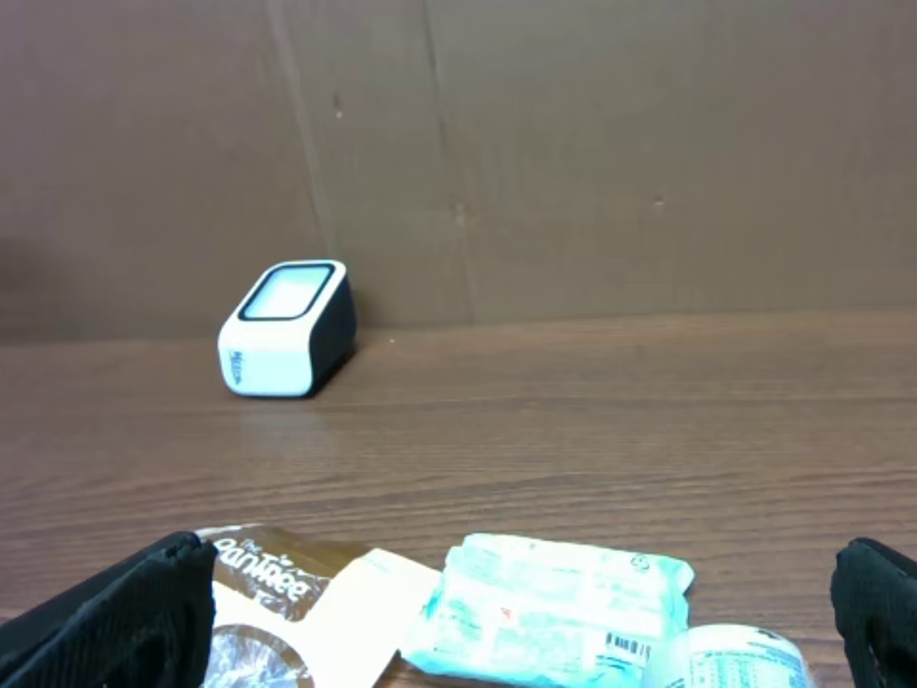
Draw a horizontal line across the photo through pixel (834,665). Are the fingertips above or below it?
above
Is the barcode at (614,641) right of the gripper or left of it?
right
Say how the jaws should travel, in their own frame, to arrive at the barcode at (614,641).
right 3.2 cm, then down 15.6 cm, then forward 11.7 cm
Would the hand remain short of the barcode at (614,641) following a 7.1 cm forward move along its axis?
yes
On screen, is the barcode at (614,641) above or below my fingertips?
below
